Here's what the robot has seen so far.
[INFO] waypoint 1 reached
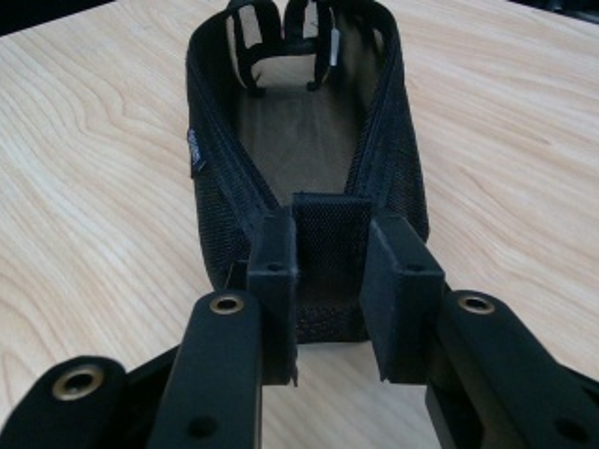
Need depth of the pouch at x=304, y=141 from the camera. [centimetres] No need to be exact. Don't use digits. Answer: Twenty-four centimetres
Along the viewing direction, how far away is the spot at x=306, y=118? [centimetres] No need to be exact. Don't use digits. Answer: Twenty-six centimetres
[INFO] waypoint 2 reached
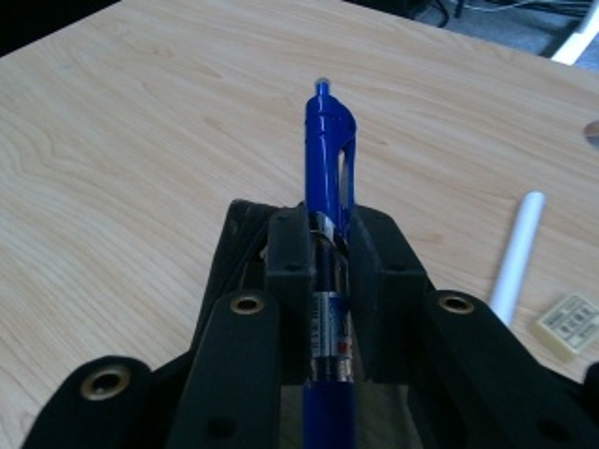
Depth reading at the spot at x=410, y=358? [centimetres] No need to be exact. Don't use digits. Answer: Eight centimetres
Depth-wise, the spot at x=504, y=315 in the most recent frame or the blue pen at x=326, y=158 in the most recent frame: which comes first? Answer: The blue pen at x=326, y=158 in the most recent frame
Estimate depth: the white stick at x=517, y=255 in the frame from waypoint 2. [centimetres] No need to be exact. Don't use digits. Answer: Twenty-four centimetres
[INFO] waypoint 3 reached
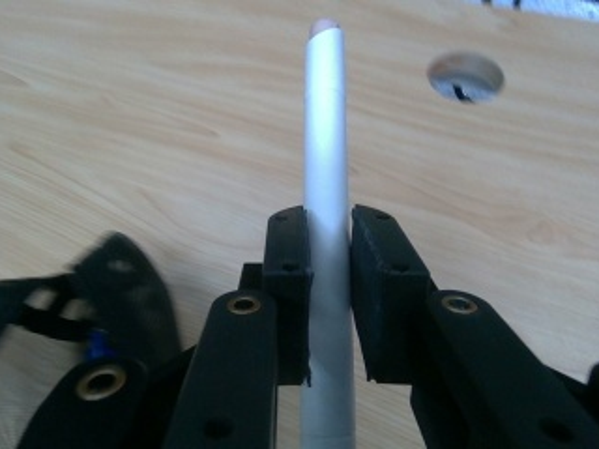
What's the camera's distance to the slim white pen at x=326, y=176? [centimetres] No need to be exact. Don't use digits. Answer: Ten centimetres
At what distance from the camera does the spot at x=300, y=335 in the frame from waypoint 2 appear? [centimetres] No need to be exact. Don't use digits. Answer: Eight centimetres
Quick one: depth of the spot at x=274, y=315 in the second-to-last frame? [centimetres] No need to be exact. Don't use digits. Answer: Seven centimetres
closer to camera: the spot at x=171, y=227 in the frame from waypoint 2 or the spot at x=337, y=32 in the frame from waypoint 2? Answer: The spot at x=171, y=227 in the frame from waypoint 2
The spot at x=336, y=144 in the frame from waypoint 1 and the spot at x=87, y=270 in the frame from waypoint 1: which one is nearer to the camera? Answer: The spot at x=87, y=270 in the frame from waypoint 1
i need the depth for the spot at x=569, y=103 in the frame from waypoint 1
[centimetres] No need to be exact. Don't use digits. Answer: Twenty-seven centimetres
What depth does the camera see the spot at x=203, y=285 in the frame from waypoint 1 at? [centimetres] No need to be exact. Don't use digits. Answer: Eighteen centimetres
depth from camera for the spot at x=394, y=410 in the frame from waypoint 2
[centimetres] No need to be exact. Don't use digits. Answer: Twenty centimetres
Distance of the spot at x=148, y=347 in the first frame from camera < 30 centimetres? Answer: Yes
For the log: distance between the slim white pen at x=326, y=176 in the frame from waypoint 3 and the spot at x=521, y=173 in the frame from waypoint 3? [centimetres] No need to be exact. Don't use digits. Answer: Nineteen centimetres
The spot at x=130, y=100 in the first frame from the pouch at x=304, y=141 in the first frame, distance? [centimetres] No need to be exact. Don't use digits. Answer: Thirteen centimetres
